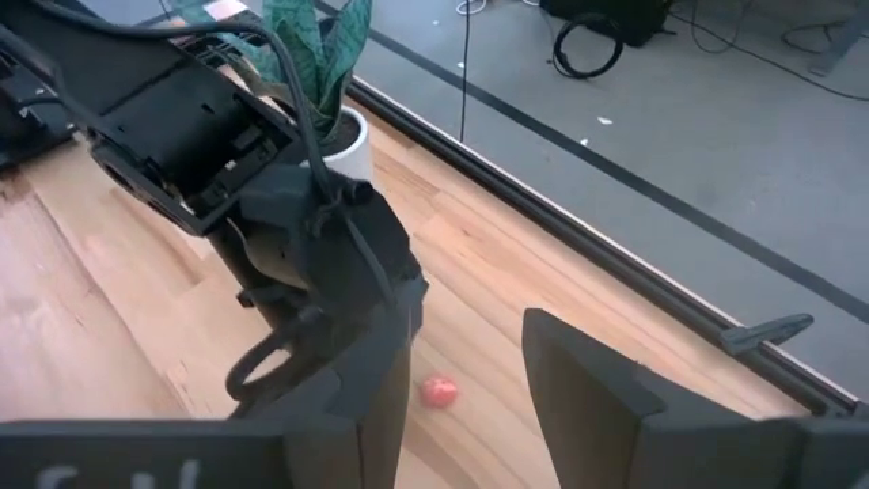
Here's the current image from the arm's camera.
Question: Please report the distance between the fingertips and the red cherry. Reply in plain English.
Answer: My estimate: 30.2 cm.

